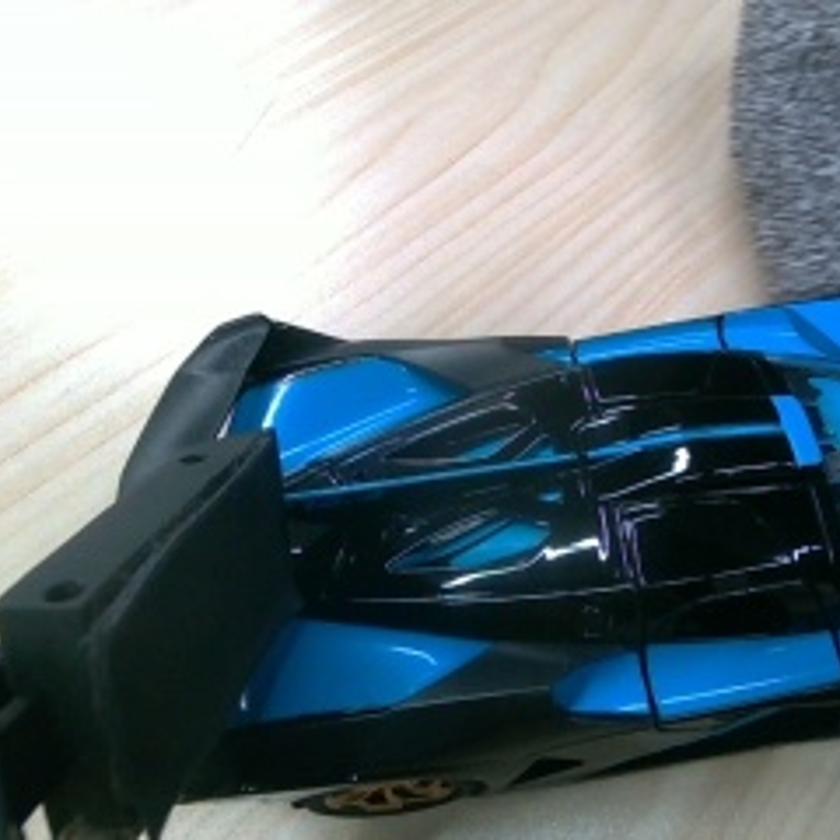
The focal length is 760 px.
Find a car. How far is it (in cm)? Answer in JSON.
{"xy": [610, 519], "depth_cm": 9.9}
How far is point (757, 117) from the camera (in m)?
0.159
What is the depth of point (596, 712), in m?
0.093
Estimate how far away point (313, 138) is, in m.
0.199
